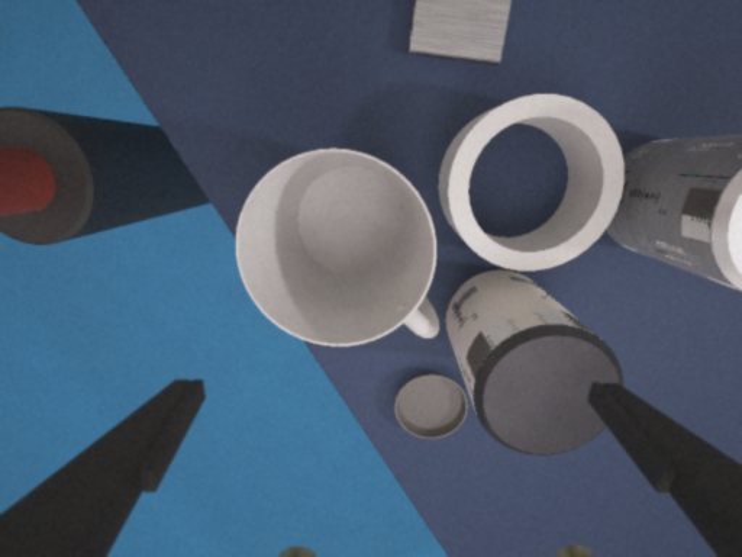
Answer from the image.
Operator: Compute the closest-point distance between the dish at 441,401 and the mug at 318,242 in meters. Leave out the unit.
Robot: 0.07
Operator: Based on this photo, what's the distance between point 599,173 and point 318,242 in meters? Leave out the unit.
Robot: 0.18
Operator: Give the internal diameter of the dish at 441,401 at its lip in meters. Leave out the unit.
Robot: 0.05
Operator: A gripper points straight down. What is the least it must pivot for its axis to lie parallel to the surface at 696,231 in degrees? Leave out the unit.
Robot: 0
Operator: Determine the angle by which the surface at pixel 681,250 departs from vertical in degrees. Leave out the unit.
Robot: 0
